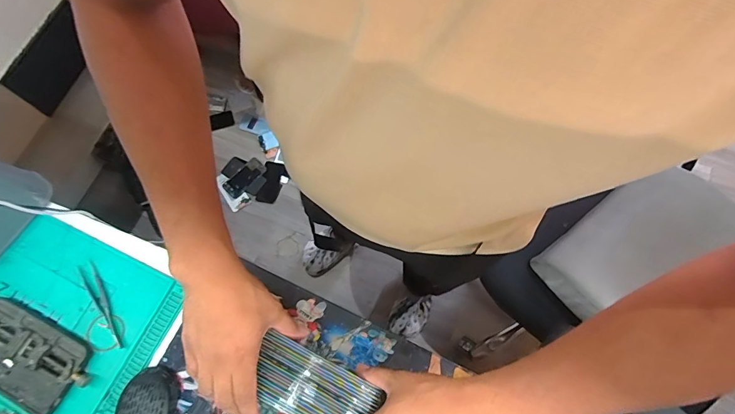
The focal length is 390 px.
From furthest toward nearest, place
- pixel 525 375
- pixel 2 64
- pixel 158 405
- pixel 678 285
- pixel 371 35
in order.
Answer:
pixel 2 64 > pixel 158 405 > pixel 525 375 > pixel 678 285 > pixel 371 35

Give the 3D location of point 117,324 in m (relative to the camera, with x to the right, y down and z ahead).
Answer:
(-0.321, 0.151, 0.495)

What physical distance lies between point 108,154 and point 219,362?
1.22 meters

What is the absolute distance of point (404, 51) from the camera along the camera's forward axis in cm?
17.4

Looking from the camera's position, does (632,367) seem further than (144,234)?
No

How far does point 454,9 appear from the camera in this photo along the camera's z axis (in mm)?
152

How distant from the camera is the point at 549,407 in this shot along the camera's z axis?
0.30 meters

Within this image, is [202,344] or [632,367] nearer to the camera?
[632,367]

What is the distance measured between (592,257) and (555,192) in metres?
0.56

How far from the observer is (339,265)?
1.27 metres

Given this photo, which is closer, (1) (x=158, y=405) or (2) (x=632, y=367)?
(2) (x=632, y=367)

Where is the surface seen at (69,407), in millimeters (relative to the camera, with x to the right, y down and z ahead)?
(-359, 241, 461)

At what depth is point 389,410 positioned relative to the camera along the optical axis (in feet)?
1.18

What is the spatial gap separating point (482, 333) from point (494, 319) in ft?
0.18

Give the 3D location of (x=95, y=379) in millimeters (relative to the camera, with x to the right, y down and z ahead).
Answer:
(-333, 212, 471)

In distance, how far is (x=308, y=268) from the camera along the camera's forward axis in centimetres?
124.3

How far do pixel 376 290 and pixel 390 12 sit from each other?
1131 mm

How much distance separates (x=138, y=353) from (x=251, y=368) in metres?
0.20

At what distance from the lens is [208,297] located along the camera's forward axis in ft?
1.19

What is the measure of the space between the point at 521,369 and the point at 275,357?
0.24 meters

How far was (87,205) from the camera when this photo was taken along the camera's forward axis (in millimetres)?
1309

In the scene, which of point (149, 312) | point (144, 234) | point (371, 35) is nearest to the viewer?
point (371, 35)

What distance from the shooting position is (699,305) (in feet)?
0.84
